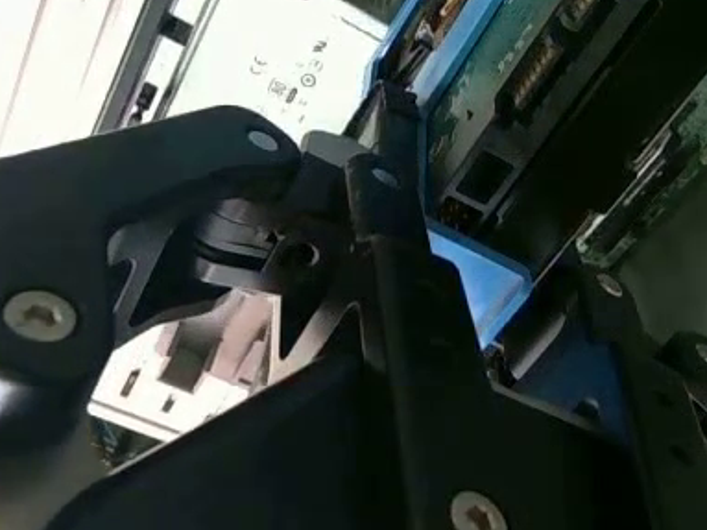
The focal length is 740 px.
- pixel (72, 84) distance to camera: 517mm
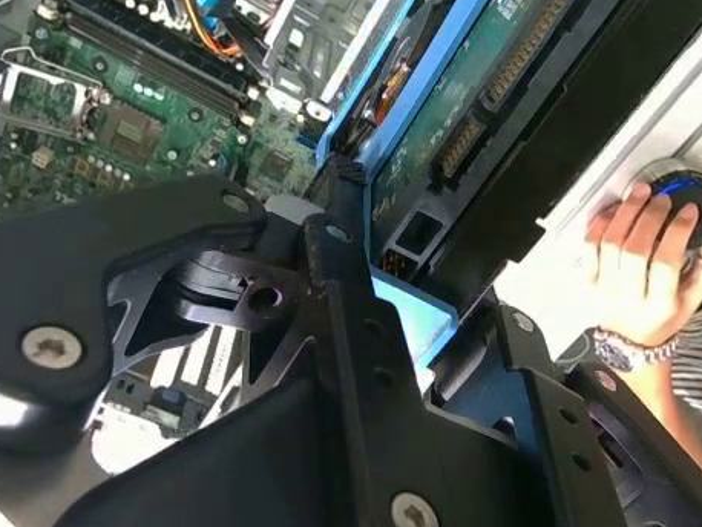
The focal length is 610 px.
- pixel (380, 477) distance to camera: 67mm
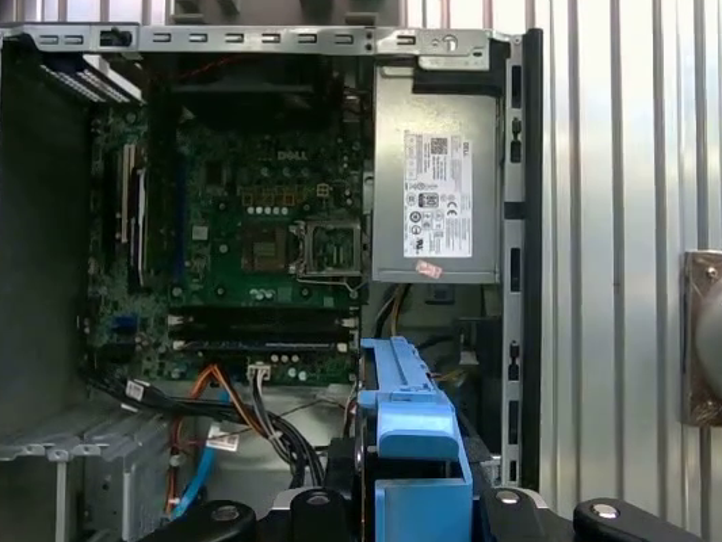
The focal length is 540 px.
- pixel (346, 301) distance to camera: 474mm
